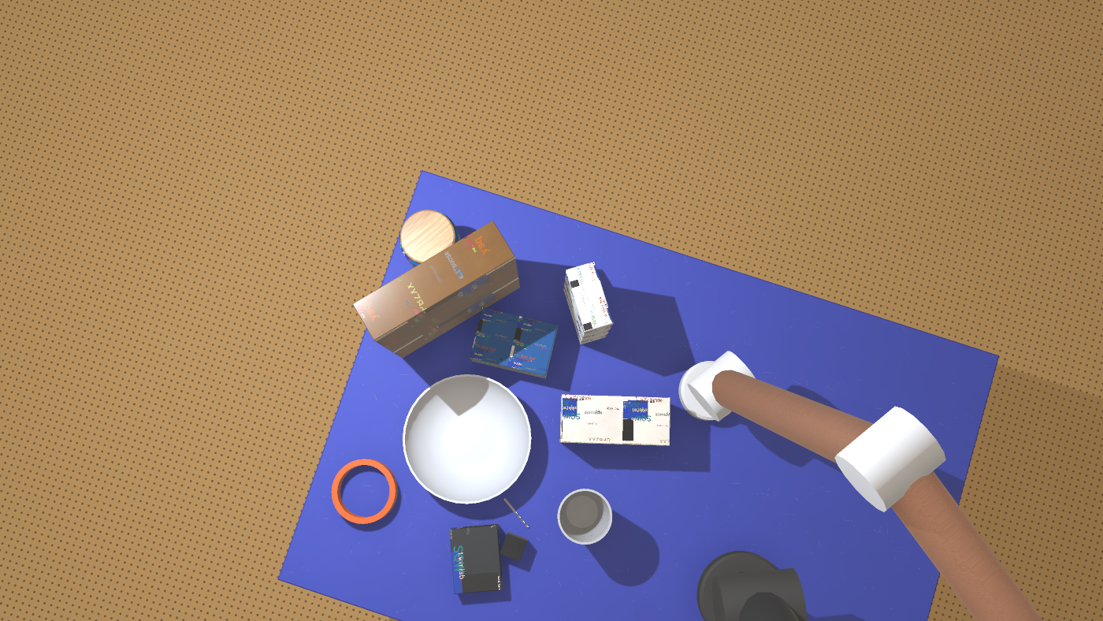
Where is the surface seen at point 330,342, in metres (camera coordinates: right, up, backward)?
(-0.460, -0.066, -2.178)

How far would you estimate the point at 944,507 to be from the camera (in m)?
0.943

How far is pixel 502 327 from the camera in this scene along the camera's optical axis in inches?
59.21

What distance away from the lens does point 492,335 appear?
1502mm

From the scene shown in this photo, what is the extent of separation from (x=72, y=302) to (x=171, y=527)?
0.516m

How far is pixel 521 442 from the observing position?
1524 mm

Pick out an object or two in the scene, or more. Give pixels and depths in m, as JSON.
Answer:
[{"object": "block", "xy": [513, 546], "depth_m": 1.501}, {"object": "cup", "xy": [584, 516], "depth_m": 1.534}]

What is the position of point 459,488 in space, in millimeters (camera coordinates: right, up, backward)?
(-134, -258, -1522)

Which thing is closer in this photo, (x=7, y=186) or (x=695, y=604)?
(x=695, y=604)

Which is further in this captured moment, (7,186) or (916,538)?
(7,186)

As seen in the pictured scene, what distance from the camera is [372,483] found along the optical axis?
1.542 metres

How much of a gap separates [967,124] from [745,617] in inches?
54.19

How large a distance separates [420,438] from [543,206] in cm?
81.8

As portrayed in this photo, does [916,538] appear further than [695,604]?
No

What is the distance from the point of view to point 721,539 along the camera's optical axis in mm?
1534

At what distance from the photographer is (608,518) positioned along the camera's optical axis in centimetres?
144.0

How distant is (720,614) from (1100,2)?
5.602 feet

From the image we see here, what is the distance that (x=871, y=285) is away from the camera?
2.200 metres
